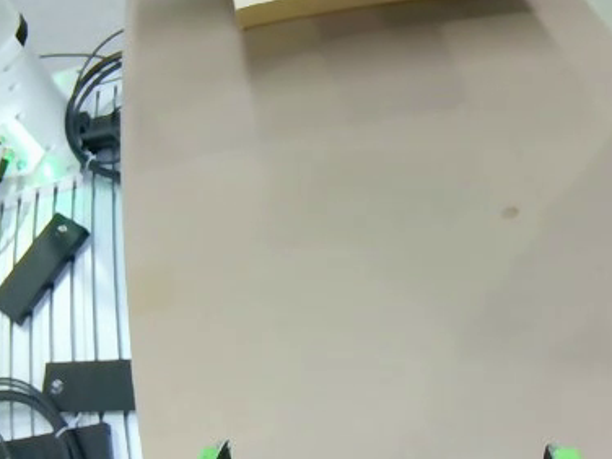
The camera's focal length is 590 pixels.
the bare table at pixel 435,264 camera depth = 0.50 m
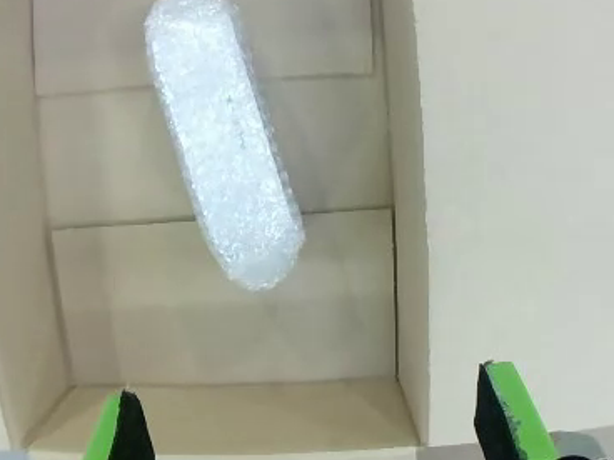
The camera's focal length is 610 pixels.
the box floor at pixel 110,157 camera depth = 0.40 m
